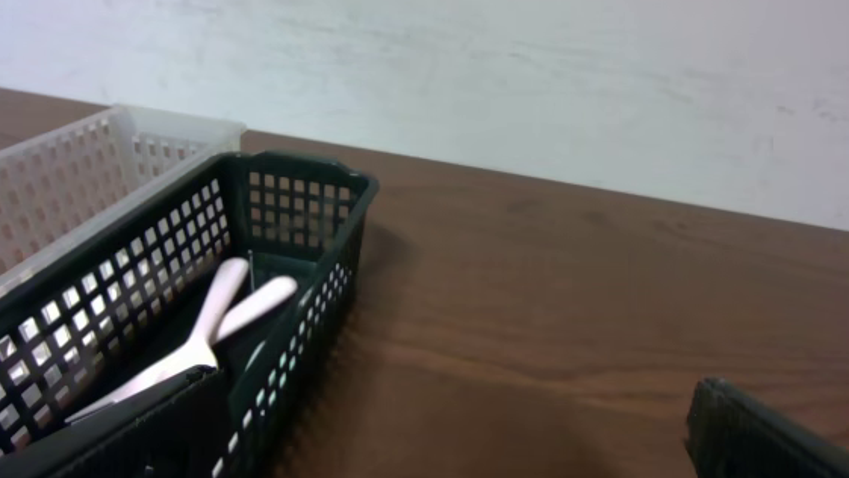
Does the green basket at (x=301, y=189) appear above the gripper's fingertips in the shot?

Yes.

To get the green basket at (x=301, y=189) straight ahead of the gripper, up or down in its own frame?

Down.

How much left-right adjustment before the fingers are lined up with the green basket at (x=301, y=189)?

12.8 cm left.

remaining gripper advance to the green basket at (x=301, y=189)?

31.0 cm.

